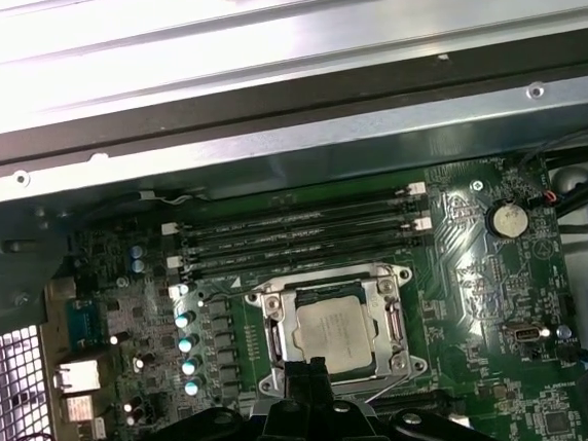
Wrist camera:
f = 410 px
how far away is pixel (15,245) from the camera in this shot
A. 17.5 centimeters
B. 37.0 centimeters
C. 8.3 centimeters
A
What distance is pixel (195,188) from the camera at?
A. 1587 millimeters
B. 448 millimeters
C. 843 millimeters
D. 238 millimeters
D
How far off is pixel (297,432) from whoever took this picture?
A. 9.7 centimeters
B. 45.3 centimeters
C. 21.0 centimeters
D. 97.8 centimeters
A
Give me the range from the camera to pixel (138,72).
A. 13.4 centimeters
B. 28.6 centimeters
B
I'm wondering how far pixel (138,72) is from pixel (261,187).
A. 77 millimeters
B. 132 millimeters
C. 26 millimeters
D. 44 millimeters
B
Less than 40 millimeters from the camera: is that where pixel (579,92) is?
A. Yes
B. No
B
